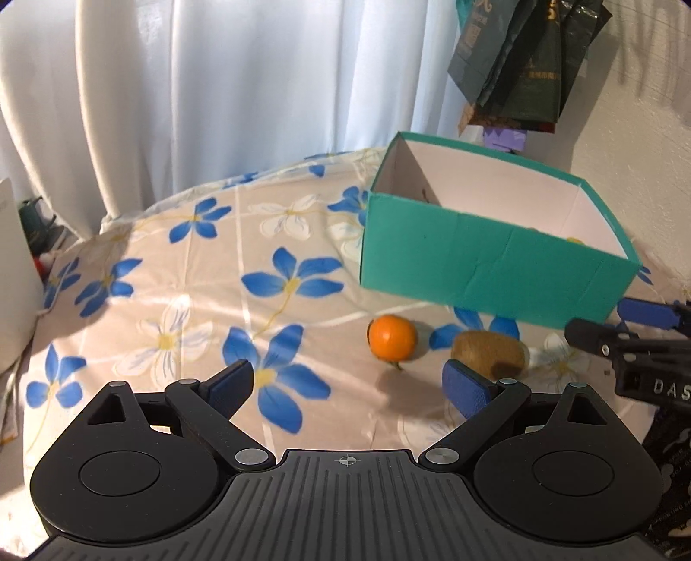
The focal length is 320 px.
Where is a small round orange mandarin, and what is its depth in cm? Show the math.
Location: (392, 335)
Edges: (367, 332), (416, 344)
Apparent span = √((416 - 367)² + (344 - 332)²) = 50 px
Physical span ≈ 4.1 cm
Distance from the camera = focal length × physical span / apparent span = 320 × 4.1 / 50 = 26.2 cm
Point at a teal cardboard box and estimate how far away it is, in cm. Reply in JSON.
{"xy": [471, 226], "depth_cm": 25.1}
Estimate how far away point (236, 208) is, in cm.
44.3
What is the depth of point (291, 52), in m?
0.444
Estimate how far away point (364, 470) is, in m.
0.056
